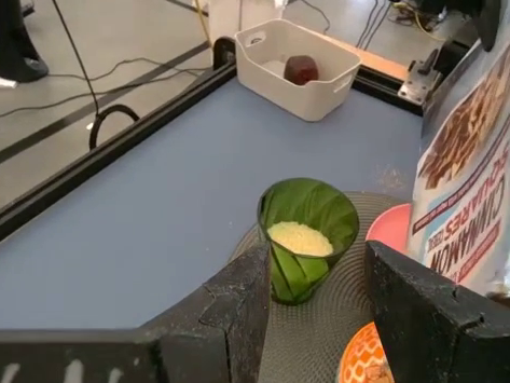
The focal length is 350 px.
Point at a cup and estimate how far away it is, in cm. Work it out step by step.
Location: (301, 200)
Edges: (300, 178), (320, 283)
Apparent size = √((320 - 300)² + (283 - 178)²) = 107 px
Real size ≈ 10.1 cm
Depth = focal length · real size / apparent size = 350 · 10.1 / 107 = 33.0 cm
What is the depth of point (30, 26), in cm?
221.7
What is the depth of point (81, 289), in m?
0.350
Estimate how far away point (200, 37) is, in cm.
245.2
